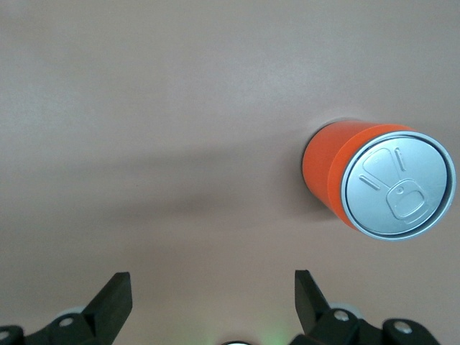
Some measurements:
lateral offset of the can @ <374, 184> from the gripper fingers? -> From here, 21.8 cm right.
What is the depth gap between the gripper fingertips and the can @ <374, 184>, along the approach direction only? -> The can @ <374, 184>: 23.6 cm.
